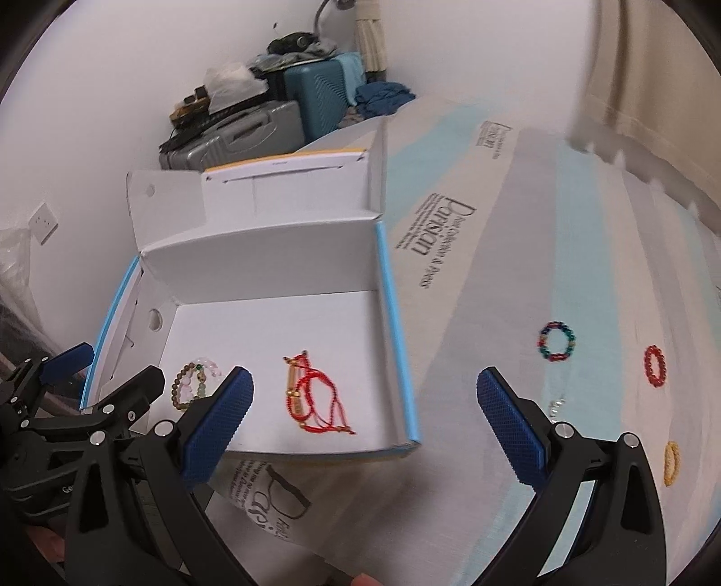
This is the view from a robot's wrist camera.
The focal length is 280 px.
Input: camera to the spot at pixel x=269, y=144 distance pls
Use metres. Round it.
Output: 0.73 metres from the camera.
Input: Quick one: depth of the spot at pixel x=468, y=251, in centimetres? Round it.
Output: 44 centimetres, roughly.
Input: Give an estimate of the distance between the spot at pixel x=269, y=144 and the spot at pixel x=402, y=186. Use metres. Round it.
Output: Around 0.46 metres.
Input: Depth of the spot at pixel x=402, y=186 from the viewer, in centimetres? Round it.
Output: Its depth is about 58 centimetres.
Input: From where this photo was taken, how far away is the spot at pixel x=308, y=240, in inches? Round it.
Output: 12 inches or so.
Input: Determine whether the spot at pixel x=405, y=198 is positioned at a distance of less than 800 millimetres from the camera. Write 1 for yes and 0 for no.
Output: 1
